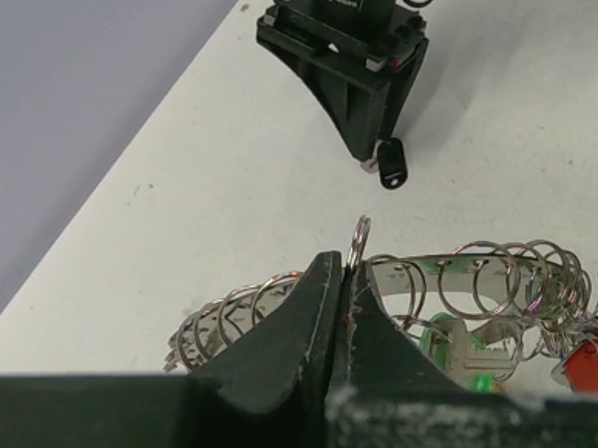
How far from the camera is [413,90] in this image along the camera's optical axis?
19.84 inches

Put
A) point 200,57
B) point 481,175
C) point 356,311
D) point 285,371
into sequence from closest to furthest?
1. point 285,371
2. point 356,311
3. point 481,175
4. point 200,57

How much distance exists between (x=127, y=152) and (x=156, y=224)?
150 millimetres

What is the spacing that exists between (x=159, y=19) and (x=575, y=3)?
475 mm

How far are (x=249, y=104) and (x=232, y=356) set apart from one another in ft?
1.84

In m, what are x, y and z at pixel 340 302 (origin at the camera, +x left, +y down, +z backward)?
(-0.008, 0.014, -0.113)

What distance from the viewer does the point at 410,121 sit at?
485mm

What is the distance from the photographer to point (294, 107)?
1.917 feet

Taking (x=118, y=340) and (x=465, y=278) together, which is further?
(x=118, y=340)

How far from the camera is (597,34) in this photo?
42.7 centimetres

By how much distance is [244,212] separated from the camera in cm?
53.7

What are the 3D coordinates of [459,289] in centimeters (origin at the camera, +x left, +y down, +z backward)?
(-4.4, 1.8, -16.2)

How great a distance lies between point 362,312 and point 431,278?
6.0cm

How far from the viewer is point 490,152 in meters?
0.42

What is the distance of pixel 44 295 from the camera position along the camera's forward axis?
63.7 cm

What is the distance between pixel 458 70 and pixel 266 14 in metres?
0.17

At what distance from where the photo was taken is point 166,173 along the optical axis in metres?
0.64

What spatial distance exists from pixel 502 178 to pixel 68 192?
488 mm

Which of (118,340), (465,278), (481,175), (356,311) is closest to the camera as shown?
(356,311)

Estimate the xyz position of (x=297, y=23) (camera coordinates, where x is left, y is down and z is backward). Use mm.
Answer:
(1, -136, -409)

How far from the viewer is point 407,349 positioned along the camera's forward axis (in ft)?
0.29

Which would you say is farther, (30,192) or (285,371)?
(30,192)

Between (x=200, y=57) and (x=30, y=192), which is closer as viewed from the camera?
(x=30, y=192)
